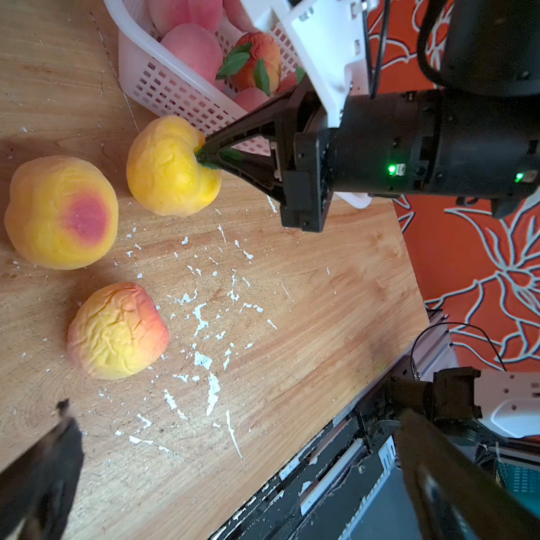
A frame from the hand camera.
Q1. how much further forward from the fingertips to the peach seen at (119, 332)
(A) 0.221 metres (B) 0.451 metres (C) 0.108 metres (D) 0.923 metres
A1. C

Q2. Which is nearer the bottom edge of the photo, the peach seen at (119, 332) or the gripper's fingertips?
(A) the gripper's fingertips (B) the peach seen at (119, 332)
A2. A

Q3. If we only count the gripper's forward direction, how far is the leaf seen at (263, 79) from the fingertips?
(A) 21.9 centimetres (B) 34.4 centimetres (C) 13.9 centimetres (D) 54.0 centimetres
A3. B

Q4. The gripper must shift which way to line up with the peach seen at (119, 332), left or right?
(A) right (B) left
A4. B

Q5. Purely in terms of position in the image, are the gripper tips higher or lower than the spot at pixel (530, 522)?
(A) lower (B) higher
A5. B

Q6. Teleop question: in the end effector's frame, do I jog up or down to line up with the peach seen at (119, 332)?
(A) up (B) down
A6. B

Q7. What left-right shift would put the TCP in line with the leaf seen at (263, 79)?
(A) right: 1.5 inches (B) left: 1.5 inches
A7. A

